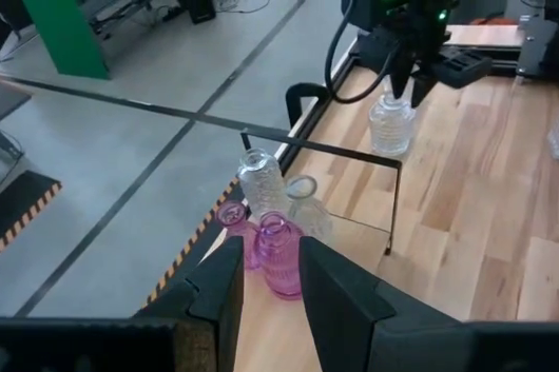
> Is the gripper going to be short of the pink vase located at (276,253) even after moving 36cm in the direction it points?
No.
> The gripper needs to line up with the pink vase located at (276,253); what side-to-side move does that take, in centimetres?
right by 2.4
